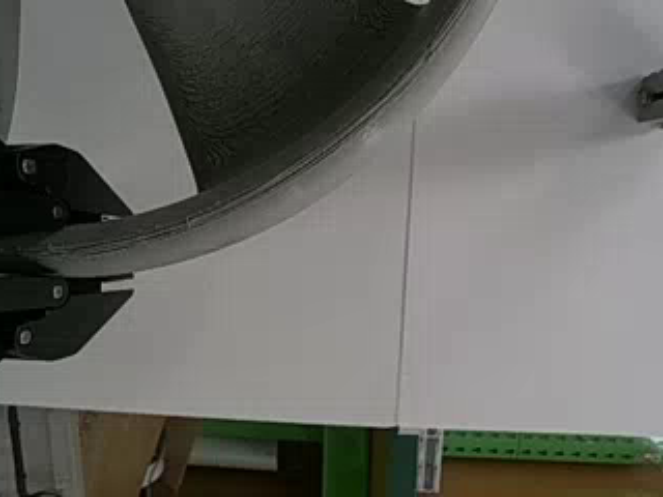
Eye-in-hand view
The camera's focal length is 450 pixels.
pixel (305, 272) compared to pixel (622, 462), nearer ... pixel (305, 272)
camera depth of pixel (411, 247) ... 38.9cm
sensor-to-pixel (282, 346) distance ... 40.2cm
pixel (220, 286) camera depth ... 39.2cm
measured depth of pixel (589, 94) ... 37.1cm
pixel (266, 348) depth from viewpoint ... 40.2cm
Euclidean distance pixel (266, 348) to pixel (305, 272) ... 8.0cm
